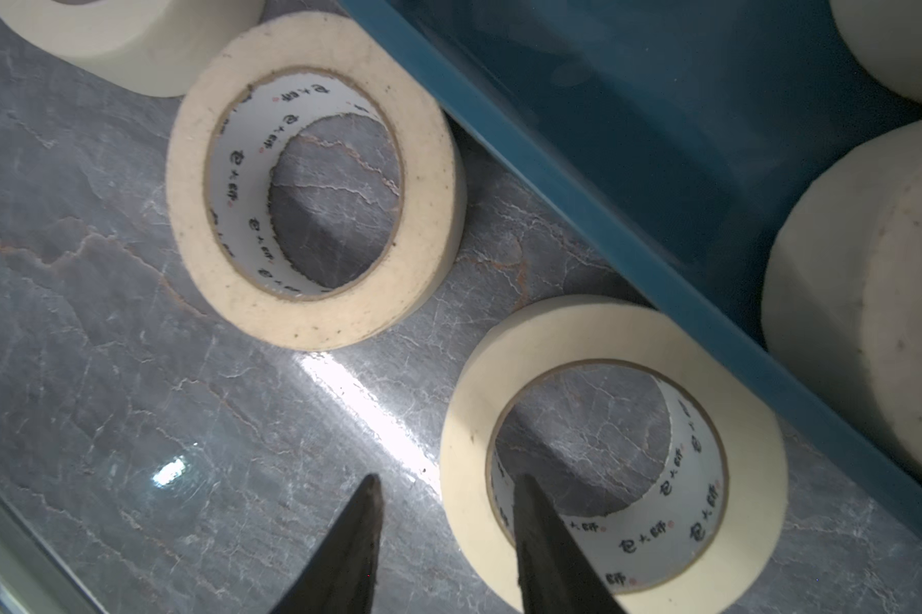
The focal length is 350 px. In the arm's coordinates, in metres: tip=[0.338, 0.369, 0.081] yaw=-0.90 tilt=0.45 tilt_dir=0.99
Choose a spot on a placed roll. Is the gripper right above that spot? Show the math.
Placed roll: at (679, 551)
Where the gripper would land: (459, 440)
Offset right in the image ≈ 0.079 m
Offset up in the image ≈ -0.034 m
Image right, in the arm's axes = (cos(yaw), sin(yaw)) = (cos(-0.90), sin(-0.90)) = (0.622, -0.783)
Image up, in the arm's axes = (-sin(yaw), cos(yaw)) = (0.783, 0.622)
Move = offset right * image right + offset up * image up = 0.079 * (0.622, -0.783) + (-0.034) * (0.783, 0.622) = (0.023, -0.083) m
New position = tip + move = (0.338, 0.369) + (0.023, -0.083) = (0.361, 0.286) m
Length of the move = sqrt(0.023^2 + (-0.083)^2) = 0.086 m
Lined up (within 0.02 m)? 0.086 >= 0.02, so no
